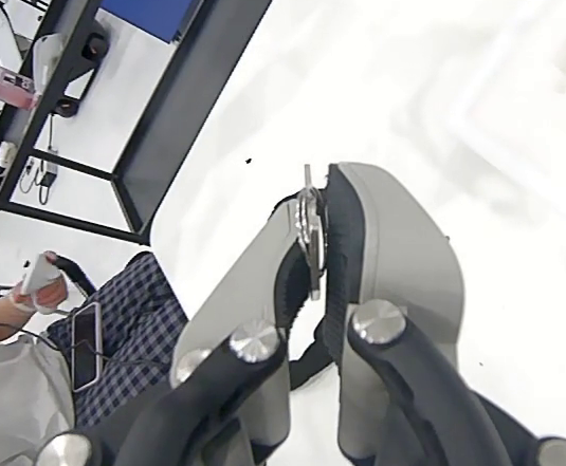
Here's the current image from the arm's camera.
Along the camera's viewing axis, the surface at x=208, y=31 is 129.1 cm out.
The camera is separated from the surface at x=452, y=70 by 46.5 cm.
Relative to the camera, the surface at x=492, y=284 sits at a depth of 39.1 cm.
